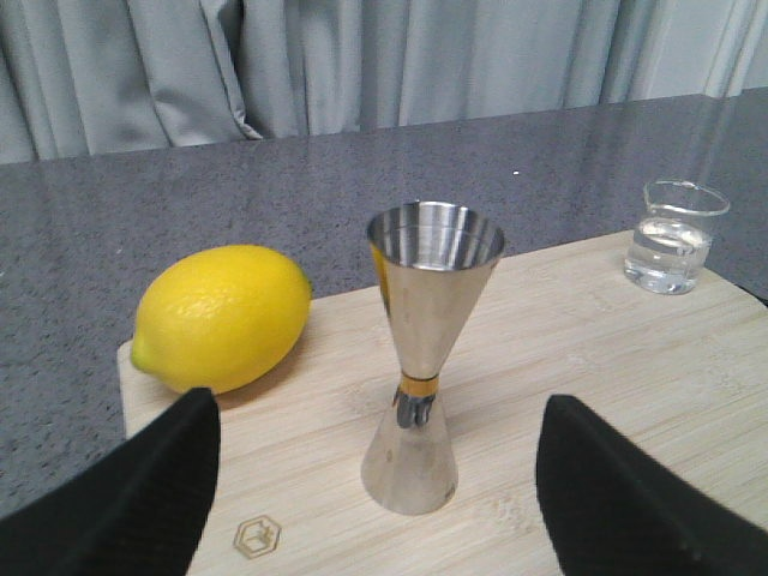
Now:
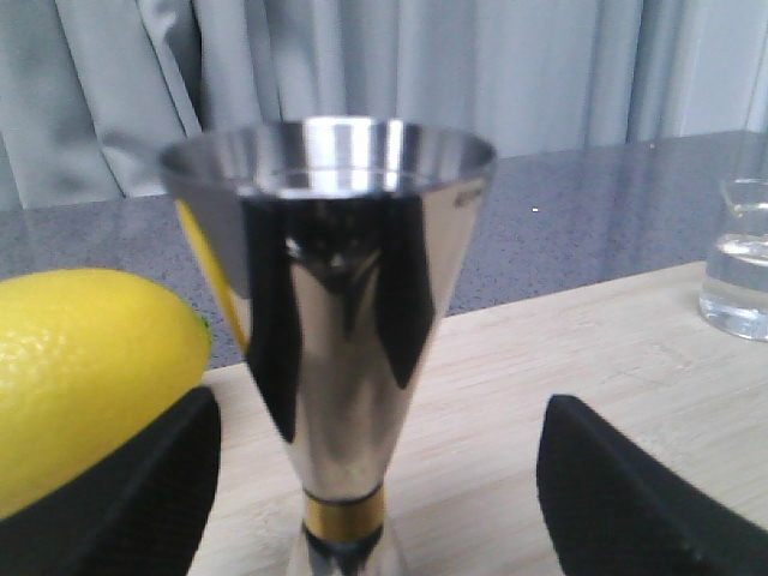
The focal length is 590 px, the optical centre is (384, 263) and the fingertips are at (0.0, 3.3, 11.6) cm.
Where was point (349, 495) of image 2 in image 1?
[423, 375]
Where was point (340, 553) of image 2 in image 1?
[415, 404]
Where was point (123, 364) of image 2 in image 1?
[279, 305]
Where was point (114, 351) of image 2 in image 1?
[275, 298]
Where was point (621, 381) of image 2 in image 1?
[563, 318]
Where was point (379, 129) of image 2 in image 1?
[455, 209]
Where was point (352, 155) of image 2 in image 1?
[440, 219]
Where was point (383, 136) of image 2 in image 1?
[456, 213]
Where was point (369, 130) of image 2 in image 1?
[449, 209]
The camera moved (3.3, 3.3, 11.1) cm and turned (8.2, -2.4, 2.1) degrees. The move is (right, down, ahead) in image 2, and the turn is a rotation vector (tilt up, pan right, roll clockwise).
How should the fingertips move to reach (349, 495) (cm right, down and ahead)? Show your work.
Same point in image 1: (423, 375)
Lens distortion: small
With the camera's turn undone = (423, 375) rotated by (-8.2, 2.4, -2.1) degrees = (456, 464)
Shift in x = 456 - 349 = 107 px
Pixels from centre = 456 - 384 = 72 px
Depth = (focal length * move right - pixels from centre * move ahead) / shift = (590 * 3.3 - 72 * 11.1) / 107 = (1947 - 799.2) / 107 = 1147.8 / 107 = 10.7 cm
Right of the camera = (x - centre x) * depth / focal length = (349 - 384) * 10.7 / 590 = -0.6 cm
Down from the camera = (y - centre y) * depth / focal length = (495 - 263) * 10.7 / 590 = 4.2 cm
Offset = (right, down, depth) - fingertips = (-0.6, 4.2, 10.7) - (0.0, 3.3, 11.6) = (-0.6, 0.9, -0.9) cm
If I closed now, would that point be between the fingertips? yes
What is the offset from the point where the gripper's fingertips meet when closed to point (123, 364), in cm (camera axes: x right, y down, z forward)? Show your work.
Same point in image 1: (279, 305)
Lens distortion: small
With the camera's turn undone = (279, 305) rotated by (-8.2, 2.4, -2.1) degrees = (306, 394)
Shift in x = 306 - 123 = 183 px
Pixels from centre = 306 - 384 = -78 px
Depth = (focal length * move right - pixels from centre * move ahead) / shift = (590 * 3.3 - (-78) * 11.1) / 183 = (1947 - (-865.8)) / 183 = 2812.8 / 183 = 15.4 cm
Right of the camera = (x - centre x) * depth / focal length = (123 - 384) * 15.4 / 590 = -6.8 cm
Down from the camera = (y - centre y) * depth / focal length = (364 - 263) * 15.4 / 590 = 2.6 cm
Offset = (right, down, depth) - fingertips = (-6.8, 2.6, 15.4) - (0.0, 3.3, 11.6) = (-6.8, -0.7, 3.8) cm
If I closed now, would that point be between the fingertips? no
